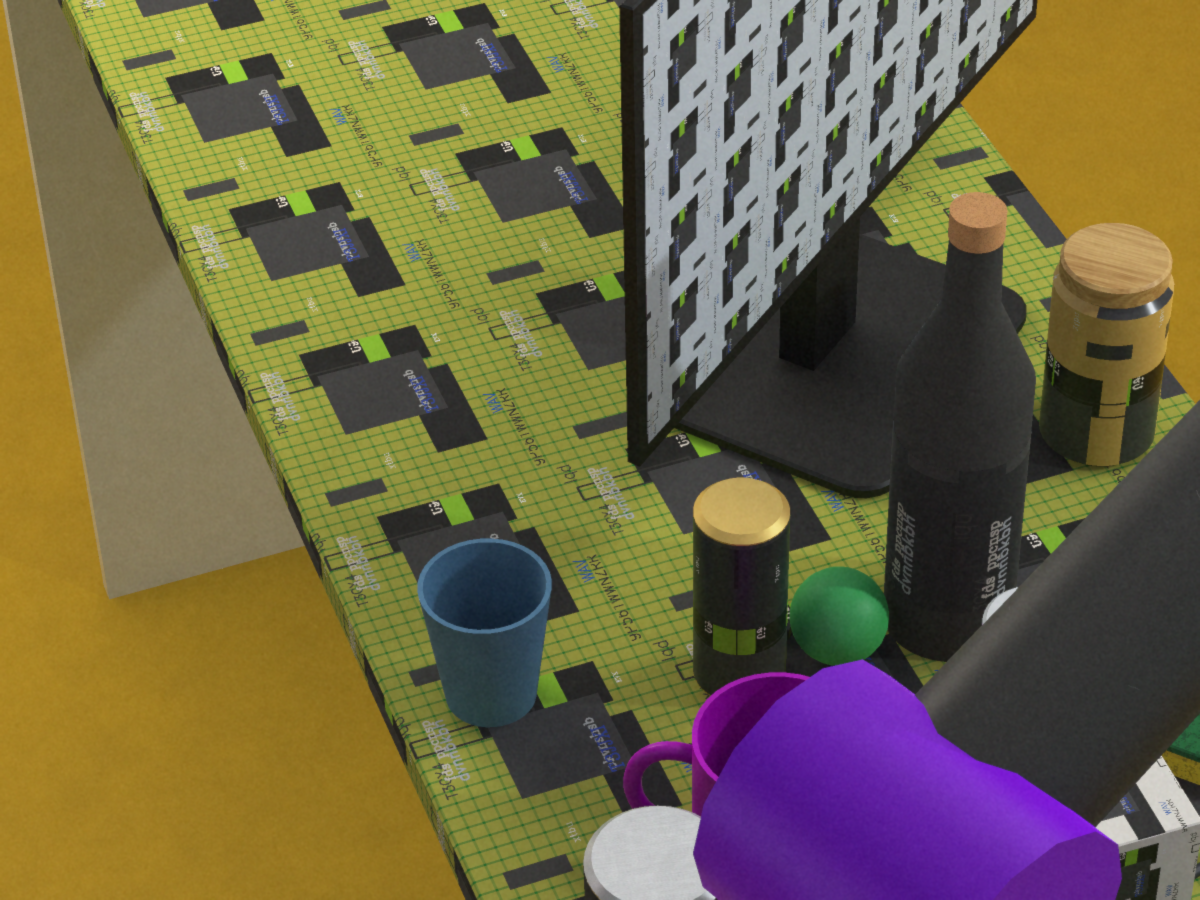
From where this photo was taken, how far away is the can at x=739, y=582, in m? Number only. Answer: 1.78
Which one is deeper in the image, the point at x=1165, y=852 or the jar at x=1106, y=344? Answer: jar at x=1106, y=344
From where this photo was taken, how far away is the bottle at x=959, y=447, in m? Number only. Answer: 1.76
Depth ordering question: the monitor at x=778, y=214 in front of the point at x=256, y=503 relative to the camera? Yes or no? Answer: Yes.
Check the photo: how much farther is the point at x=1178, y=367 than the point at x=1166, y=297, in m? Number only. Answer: 1.42
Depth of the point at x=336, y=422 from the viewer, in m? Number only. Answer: 2.04
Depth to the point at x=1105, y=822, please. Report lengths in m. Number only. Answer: 1.58
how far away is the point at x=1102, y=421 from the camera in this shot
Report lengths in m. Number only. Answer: 1.96
